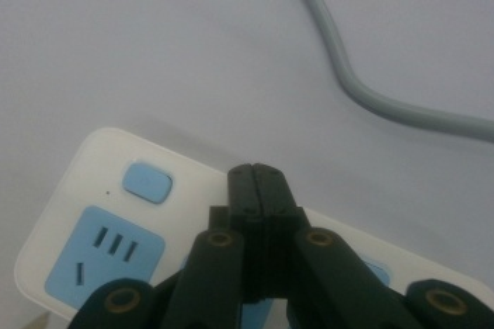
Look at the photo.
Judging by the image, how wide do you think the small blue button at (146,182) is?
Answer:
0.012 meters
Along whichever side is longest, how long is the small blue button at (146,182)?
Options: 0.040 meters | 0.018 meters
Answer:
0.018 meters
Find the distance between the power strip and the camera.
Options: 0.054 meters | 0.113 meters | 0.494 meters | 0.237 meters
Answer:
0.113 meters
